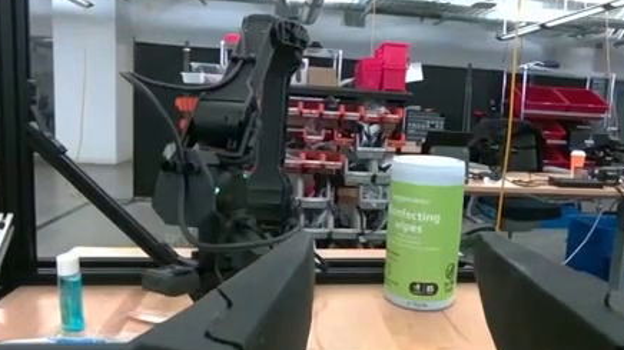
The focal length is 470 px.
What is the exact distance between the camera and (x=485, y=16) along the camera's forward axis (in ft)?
16.76

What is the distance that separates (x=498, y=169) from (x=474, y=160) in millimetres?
232

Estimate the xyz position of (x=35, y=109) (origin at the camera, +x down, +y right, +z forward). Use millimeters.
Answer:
(-92, -386, 675)

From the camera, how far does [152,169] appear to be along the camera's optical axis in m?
4.27

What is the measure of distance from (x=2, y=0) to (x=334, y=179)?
1.79 meters

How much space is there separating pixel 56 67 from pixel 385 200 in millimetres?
4376

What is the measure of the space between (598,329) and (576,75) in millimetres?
6017

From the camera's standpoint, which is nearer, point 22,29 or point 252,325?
point 252,325

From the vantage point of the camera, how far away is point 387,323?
1.981ft

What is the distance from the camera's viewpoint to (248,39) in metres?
0.62

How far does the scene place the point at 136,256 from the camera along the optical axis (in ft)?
2.56

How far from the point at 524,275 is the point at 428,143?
232.6 centimetres

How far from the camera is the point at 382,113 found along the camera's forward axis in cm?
225.9

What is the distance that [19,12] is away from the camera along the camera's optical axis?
2.140 ft

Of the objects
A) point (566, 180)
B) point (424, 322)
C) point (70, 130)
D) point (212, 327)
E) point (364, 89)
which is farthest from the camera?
point (70, 130)

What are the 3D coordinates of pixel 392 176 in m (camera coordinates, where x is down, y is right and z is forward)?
(0.002, 0.117, 0.655)

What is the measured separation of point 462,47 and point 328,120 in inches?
140.13

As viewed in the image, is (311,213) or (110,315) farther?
(311,213)

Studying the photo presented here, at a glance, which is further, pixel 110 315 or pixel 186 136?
pixel 110 315

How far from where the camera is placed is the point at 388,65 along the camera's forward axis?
7.489ft

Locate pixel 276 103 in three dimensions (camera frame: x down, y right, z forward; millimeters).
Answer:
(-107, -51, 698)

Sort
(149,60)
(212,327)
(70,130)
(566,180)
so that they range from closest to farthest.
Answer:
(212,327) → (566,180) → (149,60) → (70,130)

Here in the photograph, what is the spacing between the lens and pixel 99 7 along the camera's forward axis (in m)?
5.11
